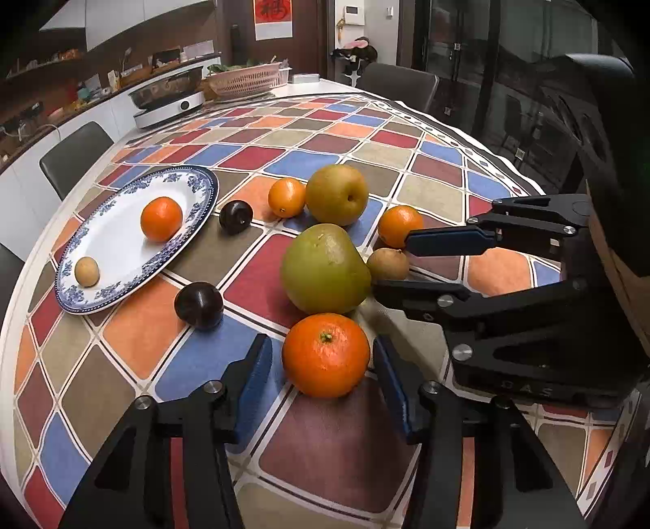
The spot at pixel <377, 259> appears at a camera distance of 14.5 cm.
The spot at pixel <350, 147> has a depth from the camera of 30.2 cm.
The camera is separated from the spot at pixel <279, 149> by 29.9 cm.
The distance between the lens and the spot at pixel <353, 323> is 11.3 cm.
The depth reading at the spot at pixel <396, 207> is 17.0 cm.
